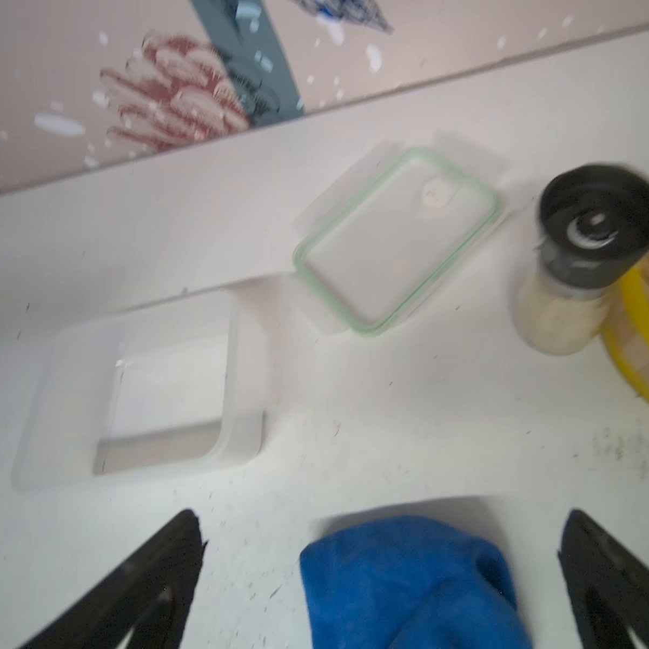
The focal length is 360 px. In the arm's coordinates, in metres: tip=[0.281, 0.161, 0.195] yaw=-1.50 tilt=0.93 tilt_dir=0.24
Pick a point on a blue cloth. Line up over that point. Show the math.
Blue cloth: at (406, 584)
Spot straight below the gripper: (434, 516)
Offset right in the picture ≈ -0.017 m
Offset up in the picture ≈ -0.035 m
Picture right, in the arm's axes = (cos(yaw), sin(yaw)) = (cos(-1.50), sin(-1.50)) = (0.071, -0.997)
Picture up, in the arm's axes = (-sin(yaw), cos(yaw)) = (0.997, 0.071)
Move = offset right × picture right + offset up × picture up = -0.017 × (0.071, -0.997) + (-0.035) × (0.997, 0.071) = (-0.036, 0.014) m
Goal = tip + move = (0.281, 0.161) + (-0.036, 0.014) = (0.245, 0.175) m
Length of the move = √((-0.036)² + 0.014²) = 0.039 m
Lined up to begin with (within 0.02 m)? 0.039 ≥ 0.02, so no
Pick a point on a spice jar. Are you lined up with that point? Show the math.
Spice jar: at (601, 208)
Spot straight below the gripper: (434, 516)
Offset right in the picture ≈ 0.113 m
Offset up in the picture ≈ 0.152 m
Picture right, in the arm's axes = (cos(yaw), sin(yaw)) = (cos(-1.50), sin(-1.50)) = (0.071, -0.997)
Picture up, in the arm's axes = (-sin(yaw), cos(yaw)) = (0.997, 0.071)
Move = offset right × picture right + offset up × picture up = 0.113 × (0.071, -0.997) + 0.152 × (0.997, 0.071) = (0.160, -0.102) m
Goal = tip + move = (0.281, 0.161) + (0.160, -0.102) = (0.441, 0.059) m
Length of the move = √(0.160² + (-0.102)²) = 0.190 m
Lined up (within 0.02 m)? 0.190 ≥ 0.02, so no
